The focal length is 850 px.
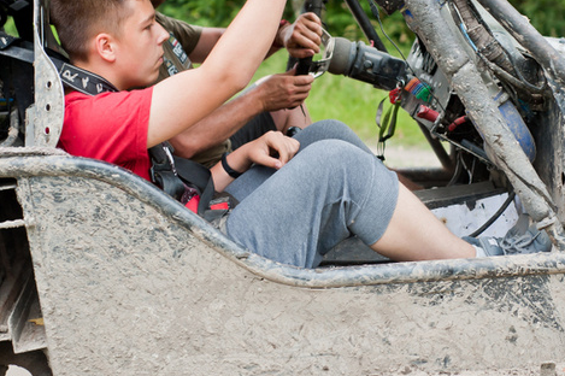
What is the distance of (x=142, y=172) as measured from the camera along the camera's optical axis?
2348 millimetres

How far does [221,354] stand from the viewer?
83.3 inches

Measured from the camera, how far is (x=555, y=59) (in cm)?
206

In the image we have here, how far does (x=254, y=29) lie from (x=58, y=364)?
94 centimetres

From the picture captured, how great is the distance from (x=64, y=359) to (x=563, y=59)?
4.66ft

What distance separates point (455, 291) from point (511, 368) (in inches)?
9.8

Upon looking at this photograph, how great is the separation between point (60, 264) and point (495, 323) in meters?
1.05

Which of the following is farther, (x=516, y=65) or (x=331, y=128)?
(x=331, y=128)

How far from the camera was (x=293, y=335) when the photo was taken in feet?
6.90

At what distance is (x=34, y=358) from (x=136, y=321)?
1.15ft

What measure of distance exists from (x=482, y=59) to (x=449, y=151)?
4.64 ft

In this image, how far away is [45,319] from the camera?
6.82 feet

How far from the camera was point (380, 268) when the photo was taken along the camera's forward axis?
2069 millimetres

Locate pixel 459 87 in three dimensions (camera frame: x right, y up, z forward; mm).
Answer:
(456, 259, 2156)

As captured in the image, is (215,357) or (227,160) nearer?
(215,357)

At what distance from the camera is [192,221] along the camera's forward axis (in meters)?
2.03

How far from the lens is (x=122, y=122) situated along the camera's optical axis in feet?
7.27

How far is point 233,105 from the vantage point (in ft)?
9.08

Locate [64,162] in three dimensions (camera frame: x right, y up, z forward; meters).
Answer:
(-0.49, 0.06, 1.98)

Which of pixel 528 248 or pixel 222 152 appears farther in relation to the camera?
pixel 222 152

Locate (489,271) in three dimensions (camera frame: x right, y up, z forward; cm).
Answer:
(51, -20, 206)
